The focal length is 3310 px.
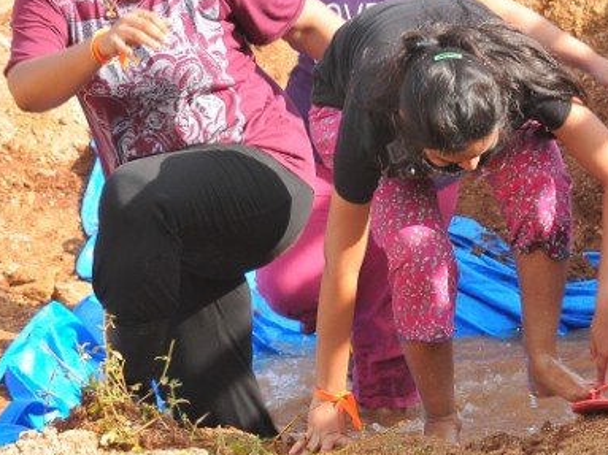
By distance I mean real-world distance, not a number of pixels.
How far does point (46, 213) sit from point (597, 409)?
6039 mm

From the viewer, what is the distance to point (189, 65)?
8047 millimetres

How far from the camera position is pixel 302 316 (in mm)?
10188

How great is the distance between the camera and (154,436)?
739 cm

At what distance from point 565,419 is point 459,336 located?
84.1 inches

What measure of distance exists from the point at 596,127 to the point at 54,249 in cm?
556

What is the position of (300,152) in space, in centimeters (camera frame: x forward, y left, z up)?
(838, 1, 19)

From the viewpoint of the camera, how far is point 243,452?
7.26m

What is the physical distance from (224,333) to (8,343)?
117 inches

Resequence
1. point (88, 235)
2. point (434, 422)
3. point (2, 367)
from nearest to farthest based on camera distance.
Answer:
point (434, 422) < point (2, 367) < point (88, 235)

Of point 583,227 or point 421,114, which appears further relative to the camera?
point 583,227

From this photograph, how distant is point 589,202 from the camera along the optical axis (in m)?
13.1

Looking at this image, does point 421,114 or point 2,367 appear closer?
point 421,114

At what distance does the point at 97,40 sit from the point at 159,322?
2.63 ft

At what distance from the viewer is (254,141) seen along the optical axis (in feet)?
26.9

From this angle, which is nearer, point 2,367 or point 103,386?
point 103,386

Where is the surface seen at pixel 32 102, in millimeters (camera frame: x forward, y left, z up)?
(7792, 637, 295)

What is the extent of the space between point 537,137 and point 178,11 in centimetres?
94

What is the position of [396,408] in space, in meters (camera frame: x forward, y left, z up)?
(9.16, -0.25, -0.50)

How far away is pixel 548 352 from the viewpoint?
328 inches

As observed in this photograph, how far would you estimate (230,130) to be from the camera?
8163 millimetres

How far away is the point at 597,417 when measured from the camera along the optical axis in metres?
7.79

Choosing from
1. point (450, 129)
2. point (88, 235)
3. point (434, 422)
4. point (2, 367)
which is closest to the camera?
point (450, 129)
